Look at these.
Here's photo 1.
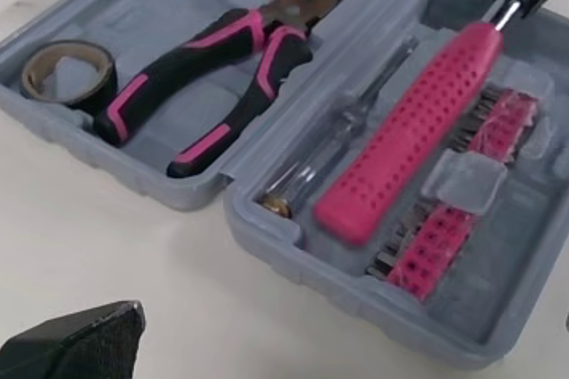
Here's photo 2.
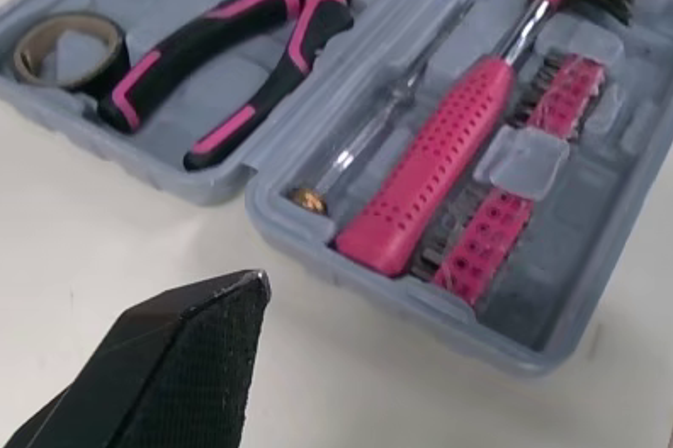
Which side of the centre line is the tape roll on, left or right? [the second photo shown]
left
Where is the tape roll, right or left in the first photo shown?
left
